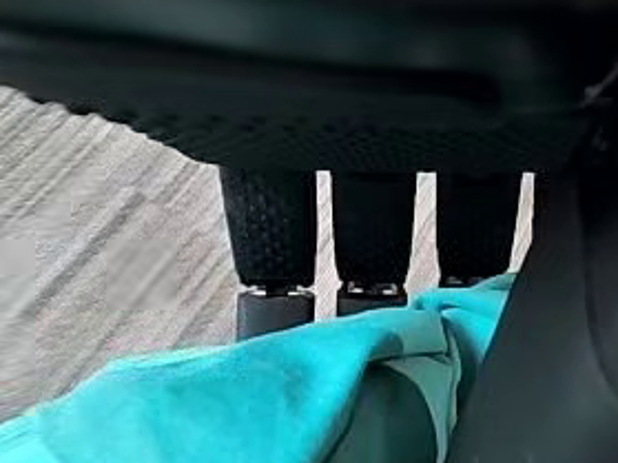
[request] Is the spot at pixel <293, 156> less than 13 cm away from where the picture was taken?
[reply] Yes.
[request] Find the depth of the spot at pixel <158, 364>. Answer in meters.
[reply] About 0.100 m from the camera.
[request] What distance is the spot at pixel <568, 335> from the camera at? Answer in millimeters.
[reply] That's 59 mm.
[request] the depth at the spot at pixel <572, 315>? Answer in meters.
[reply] Looks like 0.060 m.
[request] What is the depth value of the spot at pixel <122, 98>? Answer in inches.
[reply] I'd estimate 2.6 in.
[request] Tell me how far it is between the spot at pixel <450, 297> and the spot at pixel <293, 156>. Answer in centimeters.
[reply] Estimated: 4.8 cm.
